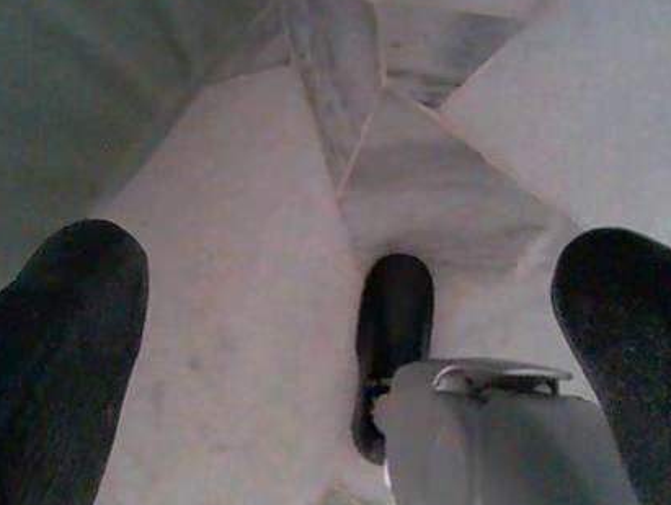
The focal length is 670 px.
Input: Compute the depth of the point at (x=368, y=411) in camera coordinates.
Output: 64.0 centimeters
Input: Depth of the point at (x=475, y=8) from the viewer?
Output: 64.2 centimeters
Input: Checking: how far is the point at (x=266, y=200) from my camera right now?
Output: 65.0 centimeters
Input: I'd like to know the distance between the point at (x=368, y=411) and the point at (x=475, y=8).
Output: 40.2 centimeters
